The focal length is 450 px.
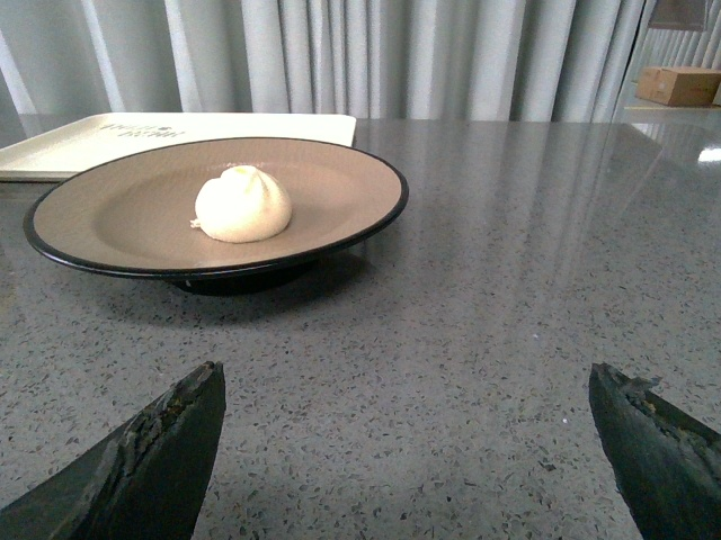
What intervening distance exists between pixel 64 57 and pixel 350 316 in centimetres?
75.3

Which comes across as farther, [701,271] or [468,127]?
[468,127]

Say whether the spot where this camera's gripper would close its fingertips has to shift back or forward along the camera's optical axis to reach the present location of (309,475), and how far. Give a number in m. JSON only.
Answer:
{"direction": "forward", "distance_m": 0.060}

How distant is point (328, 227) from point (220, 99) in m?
0.530

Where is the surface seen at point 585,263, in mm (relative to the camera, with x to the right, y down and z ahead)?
(152, -8, 302)

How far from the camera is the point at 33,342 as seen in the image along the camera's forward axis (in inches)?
8.76

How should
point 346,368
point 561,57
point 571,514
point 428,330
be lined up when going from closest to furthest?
point 571,514
point 346,368
point 428,330
point 561,57

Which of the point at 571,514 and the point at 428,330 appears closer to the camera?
the point at 571,514

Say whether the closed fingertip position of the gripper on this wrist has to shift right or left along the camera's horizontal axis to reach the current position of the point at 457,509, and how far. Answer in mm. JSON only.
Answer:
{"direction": "right", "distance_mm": 25}

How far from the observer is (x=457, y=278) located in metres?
0.282

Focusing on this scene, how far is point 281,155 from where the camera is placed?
1.190ft

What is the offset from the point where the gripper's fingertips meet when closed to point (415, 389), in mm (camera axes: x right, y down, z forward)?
(16, 28, 97)

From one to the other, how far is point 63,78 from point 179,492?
0.858m

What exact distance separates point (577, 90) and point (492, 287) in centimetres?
55.6

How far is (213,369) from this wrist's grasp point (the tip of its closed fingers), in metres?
0.040

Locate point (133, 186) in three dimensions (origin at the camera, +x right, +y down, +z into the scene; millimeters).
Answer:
(-159, -63, 313)

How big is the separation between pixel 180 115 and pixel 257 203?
1.665ft

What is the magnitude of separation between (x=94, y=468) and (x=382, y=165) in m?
0.283

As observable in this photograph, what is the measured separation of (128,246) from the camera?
0.882 ft

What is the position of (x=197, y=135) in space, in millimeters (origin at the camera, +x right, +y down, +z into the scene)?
(-215, -184, 588)

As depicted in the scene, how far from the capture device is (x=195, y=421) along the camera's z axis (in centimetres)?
8.5

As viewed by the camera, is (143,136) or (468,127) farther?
(468,127)

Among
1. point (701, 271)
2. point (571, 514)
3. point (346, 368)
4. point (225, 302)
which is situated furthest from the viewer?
point (701, 271)

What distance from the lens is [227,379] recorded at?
0.201 metres

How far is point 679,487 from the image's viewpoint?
75mm

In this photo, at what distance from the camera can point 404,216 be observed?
36.7 cm

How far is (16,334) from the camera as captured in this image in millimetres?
228
